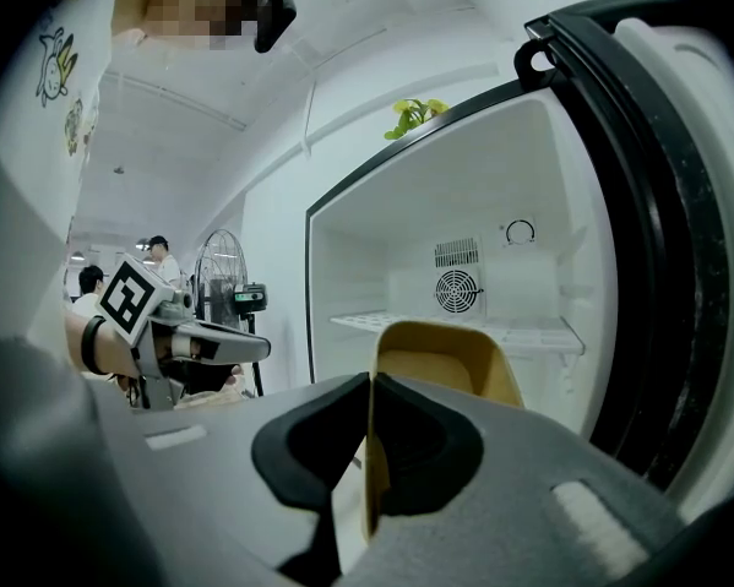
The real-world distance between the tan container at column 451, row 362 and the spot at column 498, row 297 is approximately 20.3 cm.
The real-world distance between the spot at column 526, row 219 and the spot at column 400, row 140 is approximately 23.4 cm.
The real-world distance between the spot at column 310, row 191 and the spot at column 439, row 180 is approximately 109.9 cm.
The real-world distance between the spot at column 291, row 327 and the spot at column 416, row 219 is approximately 107.4 cm.
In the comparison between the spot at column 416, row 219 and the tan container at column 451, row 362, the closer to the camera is the tan container at column 451, row 362.
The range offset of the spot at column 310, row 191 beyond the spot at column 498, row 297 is 78.8 cm.
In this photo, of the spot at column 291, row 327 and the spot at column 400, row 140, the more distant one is the spot at column 291, row 327.
